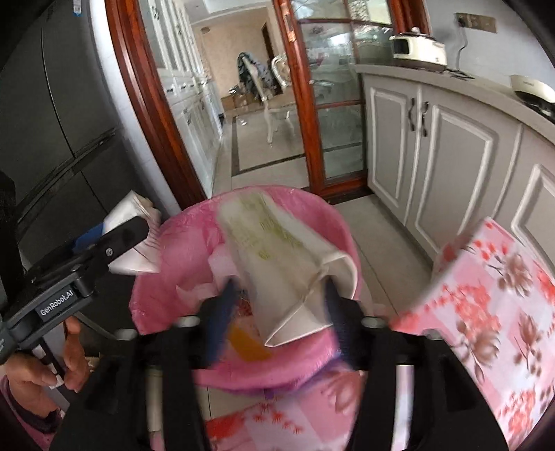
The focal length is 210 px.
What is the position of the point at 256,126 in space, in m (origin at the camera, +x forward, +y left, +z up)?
(2.986, 0.349, 1.557)

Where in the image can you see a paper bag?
[278,256]

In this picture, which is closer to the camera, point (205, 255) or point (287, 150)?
point (205, 255)

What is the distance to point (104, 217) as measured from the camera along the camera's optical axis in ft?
1.793

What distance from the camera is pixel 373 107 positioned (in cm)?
79.6

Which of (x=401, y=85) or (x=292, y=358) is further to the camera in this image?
(x=401, y=85)

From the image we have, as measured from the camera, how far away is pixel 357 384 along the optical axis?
147 millimetres

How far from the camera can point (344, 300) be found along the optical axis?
0.091 meters

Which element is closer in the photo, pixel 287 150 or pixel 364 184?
pixel 364 184

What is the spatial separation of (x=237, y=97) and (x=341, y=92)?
4.389m

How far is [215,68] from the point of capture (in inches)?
149.79

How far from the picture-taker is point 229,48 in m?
3.554

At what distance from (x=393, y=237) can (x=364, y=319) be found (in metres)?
1.062

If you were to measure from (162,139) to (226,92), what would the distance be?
4533 millimetres

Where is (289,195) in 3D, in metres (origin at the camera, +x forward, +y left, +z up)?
(0.263, -0.013, 0.042)

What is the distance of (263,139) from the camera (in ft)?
8.086

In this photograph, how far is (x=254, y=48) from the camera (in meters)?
3.730
